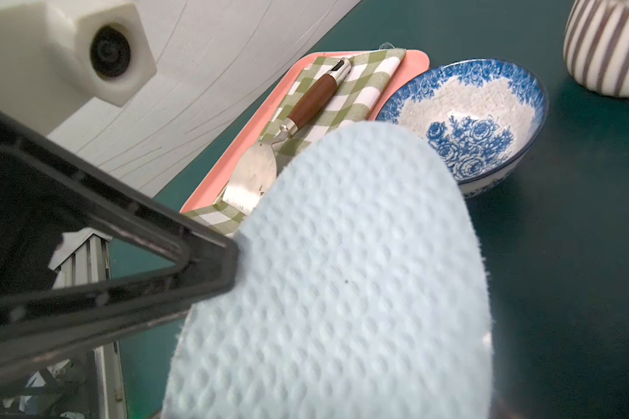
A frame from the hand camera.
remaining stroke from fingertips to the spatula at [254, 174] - 0.280 m
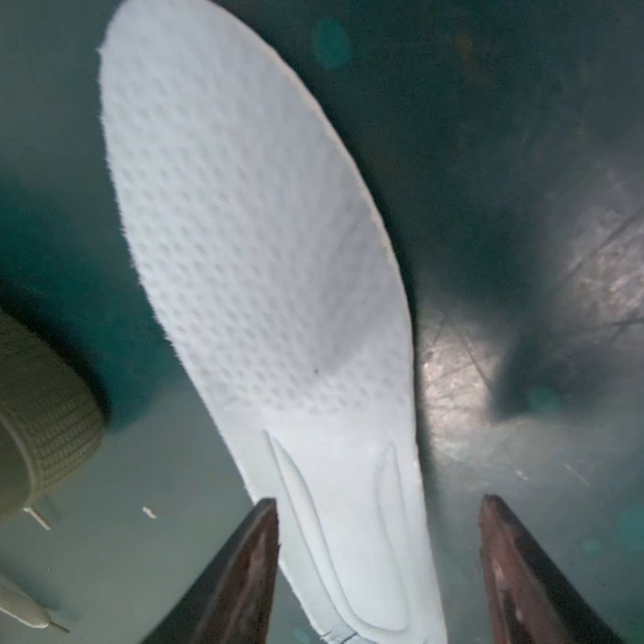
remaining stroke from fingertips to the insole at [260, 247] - 0.042 m
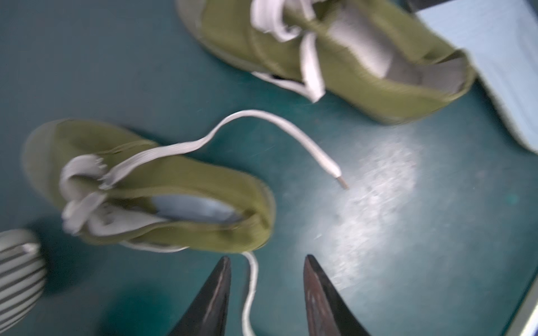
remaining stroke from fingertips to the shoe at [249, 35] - 0.120 m
